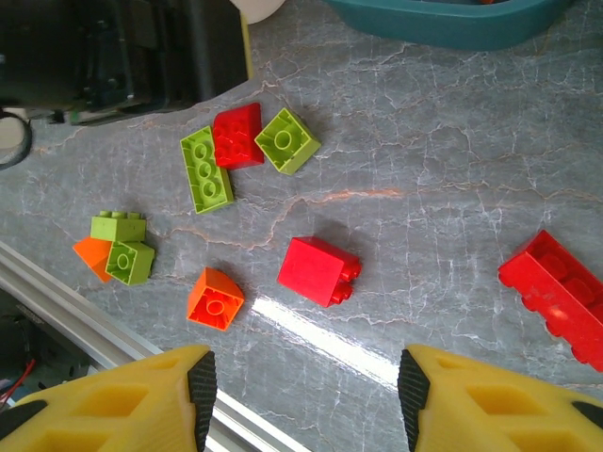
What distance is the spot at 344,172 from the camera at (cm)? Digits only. 25.4
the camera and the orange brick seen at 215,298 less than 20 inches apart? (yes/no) Yes
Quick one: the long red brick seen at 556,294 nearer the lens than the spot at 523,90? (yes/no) Yes
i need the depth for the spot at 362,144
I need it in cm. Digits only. 24.9
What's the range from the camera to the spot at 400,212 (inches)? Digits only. 9.4
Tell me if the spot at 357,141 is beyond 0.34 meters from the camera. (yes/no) No
